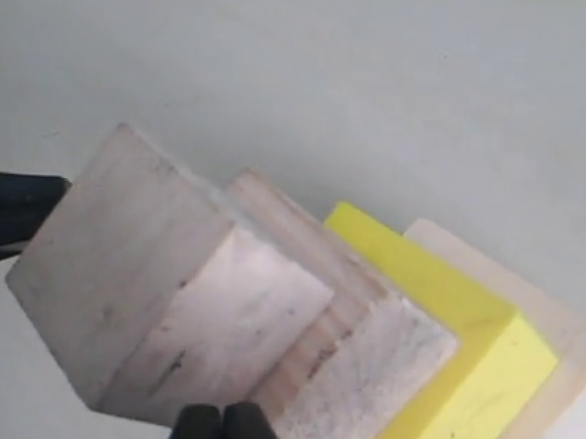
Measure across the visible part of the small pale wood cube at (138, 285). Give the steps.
Real size ≈ 5.2 cm
Edge pixels: (54, 211), (254, 386)
Size in the image = √((254 - 54)² + (386 - 211)²) = 266 px
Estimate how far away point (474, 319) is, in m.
0.17
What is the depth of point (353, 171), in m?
0.37
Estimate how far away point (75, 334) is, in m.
0.12
